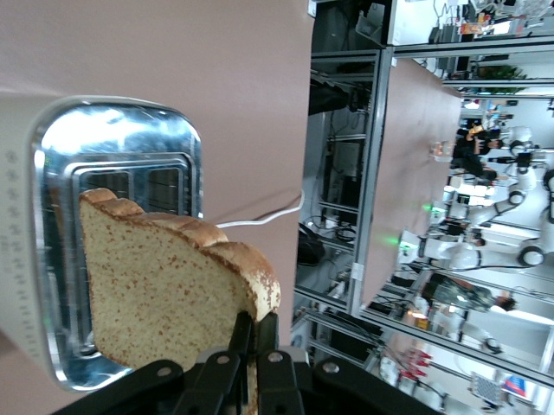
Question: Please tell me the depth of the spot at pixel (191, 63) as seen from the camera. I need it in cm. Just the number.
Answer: 50.8

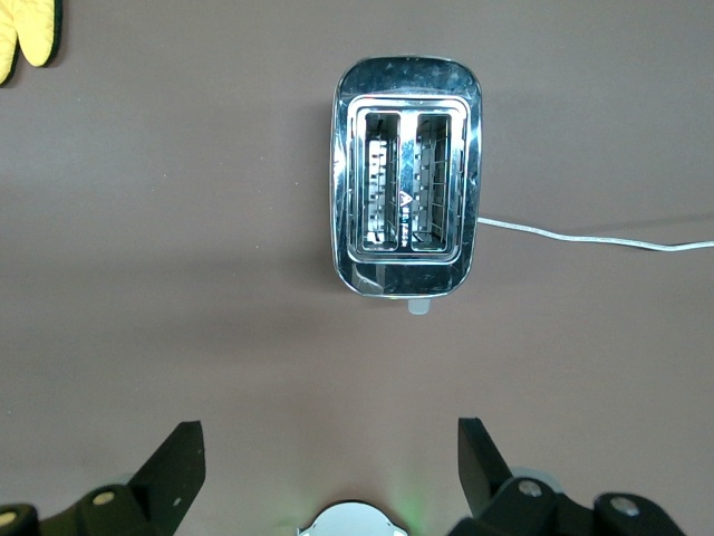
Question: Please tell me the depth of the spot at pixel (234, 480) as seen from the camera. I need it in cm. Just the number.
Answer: 71.1

